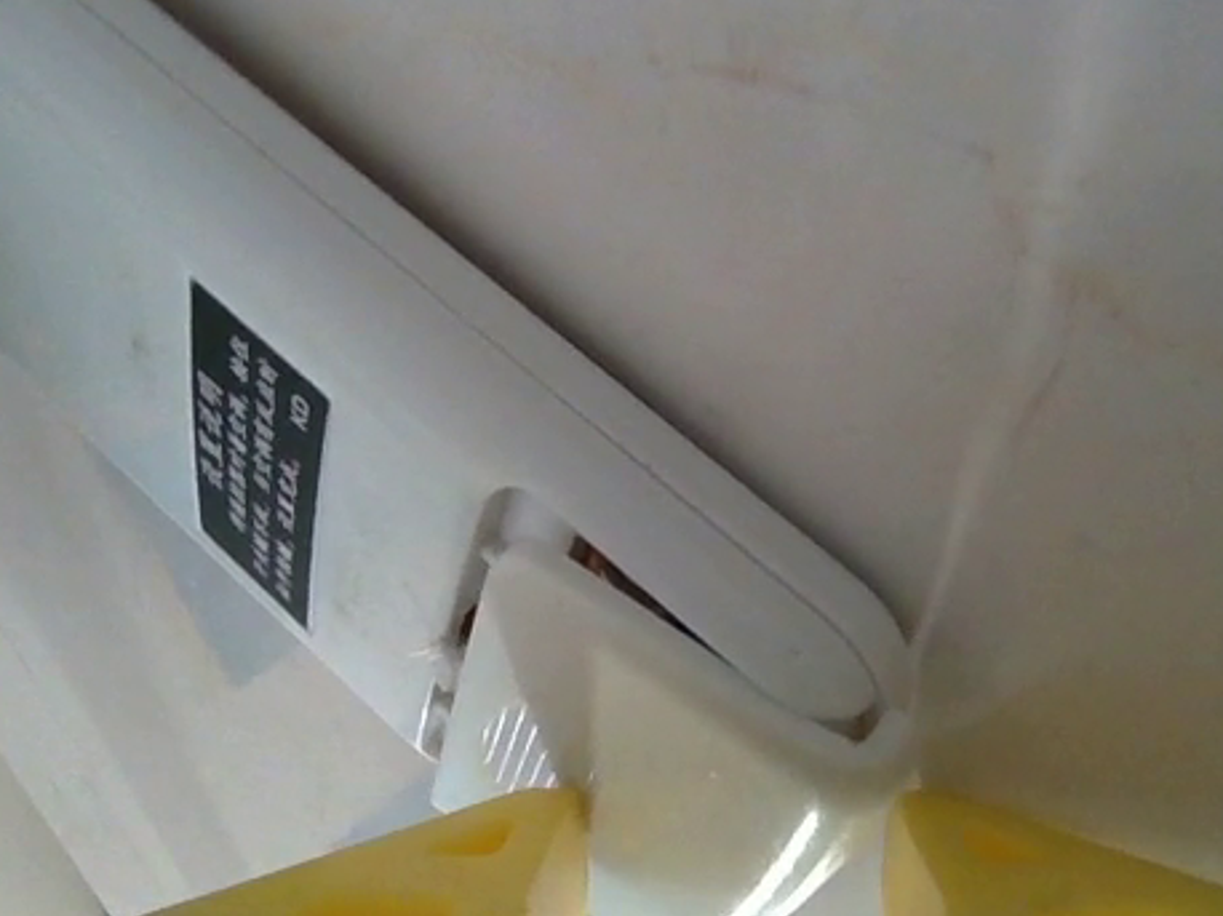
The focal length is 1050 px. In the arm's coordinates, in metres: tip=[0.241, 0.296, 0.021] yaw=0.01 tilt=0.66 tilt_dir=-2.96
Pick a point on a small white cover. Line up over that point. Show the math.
Small white cover: pixel (676, 810)
Spot straight below the gripper: (738, 837)
Error right in the image ≈ -0.001 m
Error up in the image ≈ 0.010 m
Image right, in the arm's axes = (cos(yaw), sin(yaw)) = (cos(0.01), sin(0.01)) = (1.000, 0.010)
Image up, in the arm's axes = (-sin(yaw), cos(yaw)) = (-0.010, 1.000)
Move = error right · image right + error up · image up = -0.001 · (1.000, 0.010) + 0.010 · (-0.010, 1.000) = (-0.001, 0.010) m
New position = tip + move = (0.241, 0.296) + (-0.001, 0.010) = (0.240, 0.306) m
Length of the move = √((-0.001)² + 0.010²) = 0.010 m
Lined up to begin with (within 0.02 m)? 0.010 < 0.02, so yes
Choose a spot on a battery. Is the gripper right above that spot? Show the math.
Battery: pixel (602, 578)
Spot straight below the gripper: (738, 837)
Error right in the image ≈ -0.010 m
Error up in the image ≈ 0.029 m
Image right, in the arm's axes = (cos(yaw), sin(yaw)) = (cos(0.01), sin(0.01)) = (1.000, 0.010)
Image up, in the arm's axes = (-sin(yaw), cos(yaw)) = (-0.010, 1.000)
Move = error right · image right + error up · image up = -0.010 · (1.000, 0.010) + 0.029 · (-0.010, 1.000) = (-0.010, 0.029) m
New position = tip + move = (0.241, 0.296) + (-0.010, 0.029) = (0.231, 0.325) m
Length of the move = √((-0.010)² + 0.029²) = 0.031 m
Lined up (within 0.02 m)? 0.031 ≥ 0.02, so no
